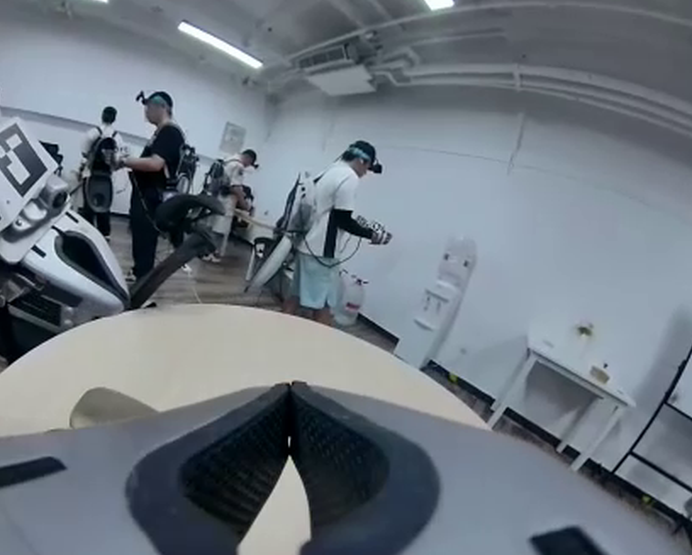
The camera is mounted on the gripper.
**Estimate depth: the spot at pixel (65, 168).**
approximately 2.03 metres

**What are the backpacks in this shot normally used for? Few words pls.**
carrying gear on your back

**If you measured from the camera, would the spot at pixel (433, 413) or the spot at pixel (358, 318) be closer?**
the spot at pixel (433, 413)

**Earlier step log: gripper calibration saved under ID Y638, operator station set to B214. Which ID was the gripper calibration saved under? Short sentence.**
The gripper calibration was saved under ID Y638.

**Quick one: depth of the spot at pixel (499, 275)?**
approximately 2.18 metres

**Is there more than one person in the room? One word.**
Yes

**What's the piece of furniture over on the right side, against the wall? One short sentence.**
It's a small white table.

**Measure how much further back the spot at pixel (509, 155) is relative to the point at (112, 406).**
approximately 1.87 metres

